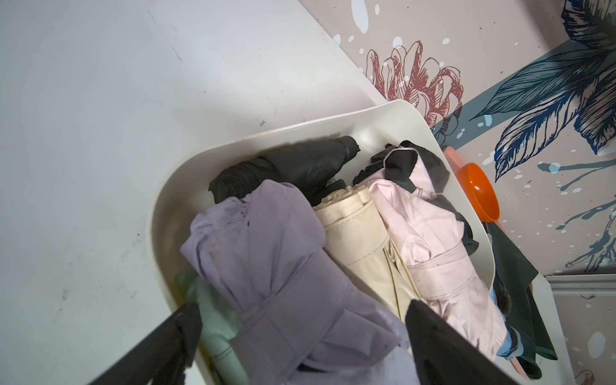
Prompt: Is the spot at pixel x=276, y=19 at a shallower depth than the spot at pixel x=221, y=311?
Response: nope

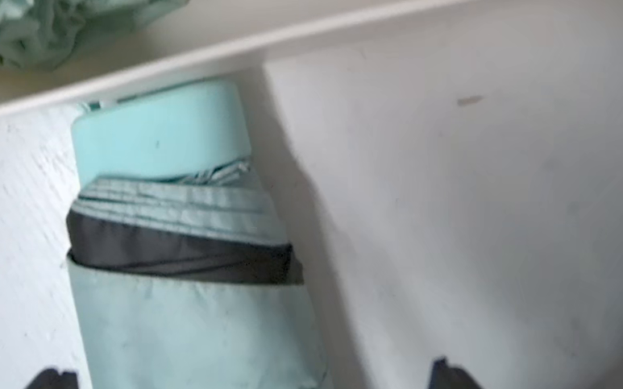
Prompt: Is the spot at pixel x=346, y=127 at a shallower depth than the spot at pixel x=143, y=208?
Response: nope

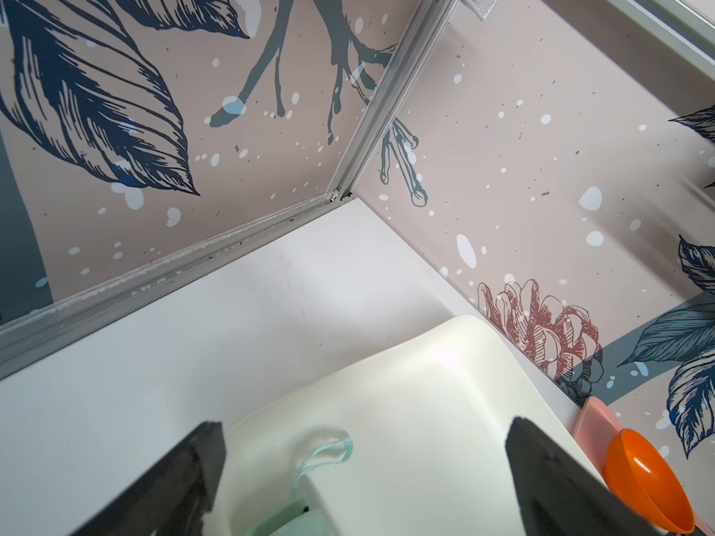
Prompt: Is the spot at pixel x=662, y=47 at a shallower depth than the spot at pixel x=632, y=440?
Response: yep

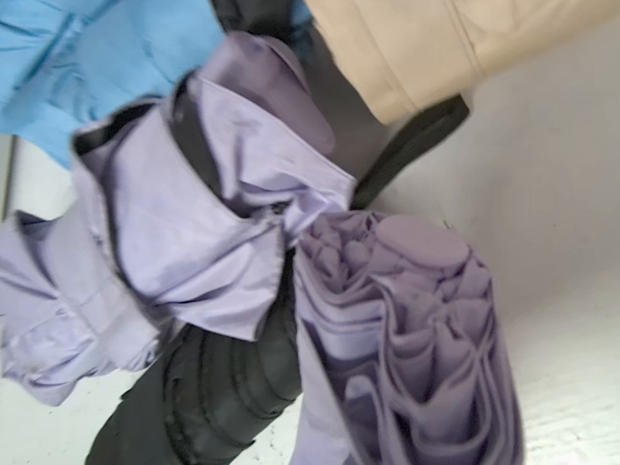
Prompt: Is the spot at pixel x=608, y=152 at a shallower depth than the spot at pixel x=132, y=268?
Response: yep

